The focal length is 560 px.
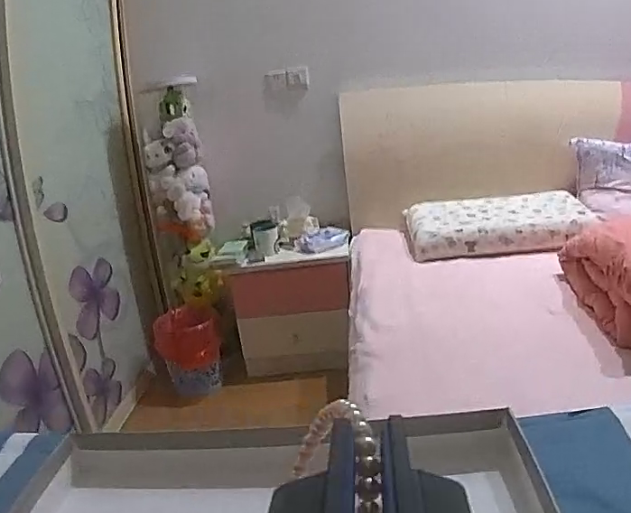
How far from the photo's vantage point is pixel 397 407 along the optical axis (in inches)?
38.99

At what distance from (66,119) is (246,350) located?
1082 mm

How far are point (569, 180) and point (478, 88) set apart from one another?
516 millimetres

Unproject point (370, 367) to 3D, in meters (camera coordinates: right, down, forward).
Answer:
(0.116, 0.235, 1.163)

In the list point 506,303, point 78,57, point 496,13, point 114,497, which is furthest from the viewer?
point 496,13

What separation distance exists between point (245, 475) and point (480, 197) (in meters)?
1.933

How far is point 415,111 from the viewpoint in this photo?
2.090 metres

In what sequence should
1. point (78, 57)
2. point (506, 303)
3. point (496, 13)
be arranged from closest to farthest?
point (506, 303) < point (78, 57) < point (496, 13)

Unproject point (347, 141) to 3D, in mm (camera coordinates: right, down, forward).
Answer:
(122, -450, 2138)

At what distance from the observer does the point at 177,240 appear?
87.67 inches

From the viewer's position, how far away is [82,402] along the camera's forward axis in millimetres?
1618

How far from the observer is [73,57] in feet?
5.840

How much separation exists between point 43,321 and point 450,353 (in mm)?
1186

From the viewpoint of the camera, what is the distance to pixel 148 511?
332 mm

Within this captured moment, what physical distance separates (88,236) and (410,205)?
1216 millimetres

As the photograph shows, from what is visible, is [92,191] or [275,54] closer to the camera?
[92,191]

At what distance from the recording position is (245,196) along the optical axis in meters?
2.280

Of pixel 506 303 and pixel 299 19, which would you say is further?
pixel 299 19

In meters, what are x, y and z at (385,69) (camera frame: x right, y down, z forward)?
(0.265, -0.746, 2.117)

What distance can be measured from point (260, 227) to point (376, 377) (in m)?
1.147

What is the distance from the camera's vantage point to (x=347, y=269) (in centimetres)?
195.0

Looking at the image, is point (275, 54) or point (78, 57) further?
point (275, 54)

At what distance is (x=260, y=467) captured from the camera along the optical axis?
0.357m
